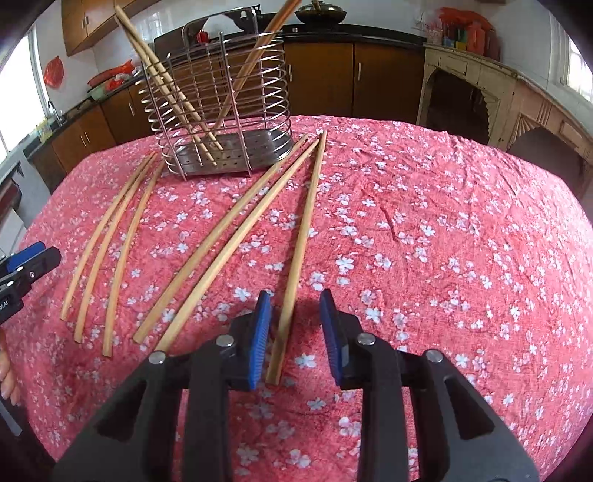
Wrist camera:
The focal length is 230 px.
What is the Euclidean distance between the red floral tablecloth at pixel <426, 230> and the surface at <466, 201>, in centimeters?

7.7 cm.

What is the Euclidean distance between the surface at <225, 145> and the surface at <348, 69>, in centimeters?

115.9 cm.

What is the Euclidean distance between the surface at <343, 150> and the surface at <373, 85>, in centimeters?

116.8 cm.

